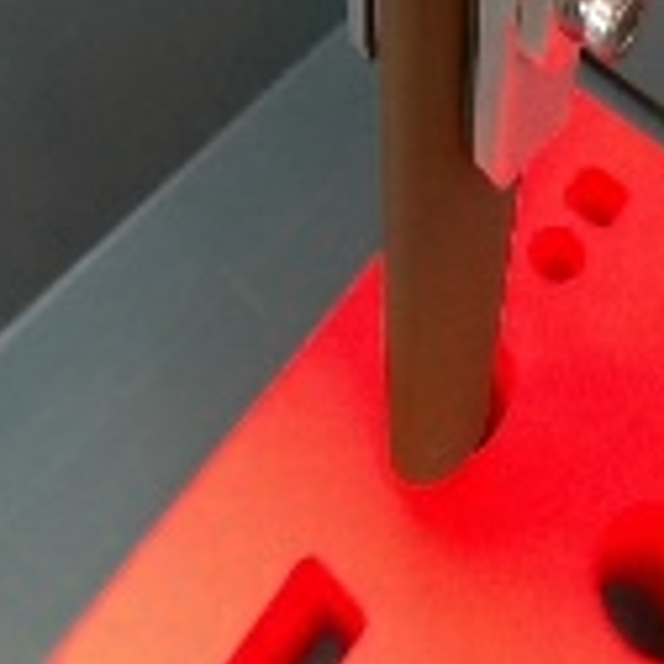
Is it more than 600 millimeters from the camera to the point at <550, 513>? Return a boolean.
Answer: False
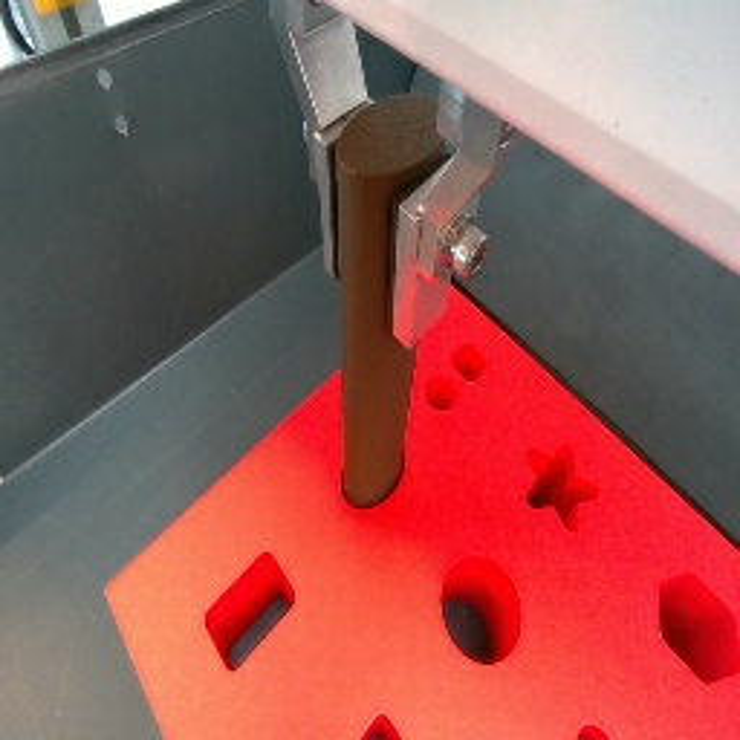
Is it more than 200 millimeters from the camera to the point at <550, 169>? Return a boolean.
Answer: True
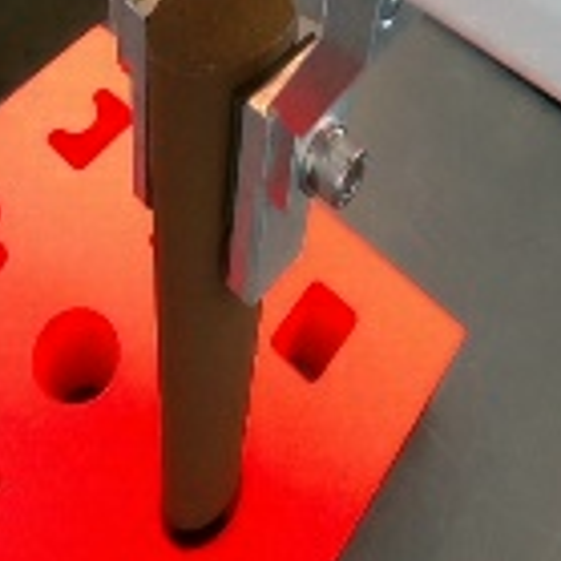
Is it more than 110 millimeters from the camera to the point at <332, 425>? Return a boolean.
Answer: True
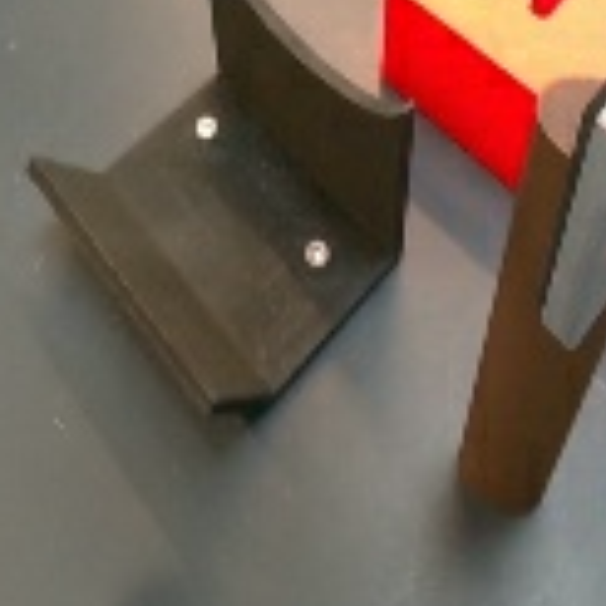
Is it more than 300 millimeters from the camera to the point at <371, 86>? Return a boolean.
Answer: True
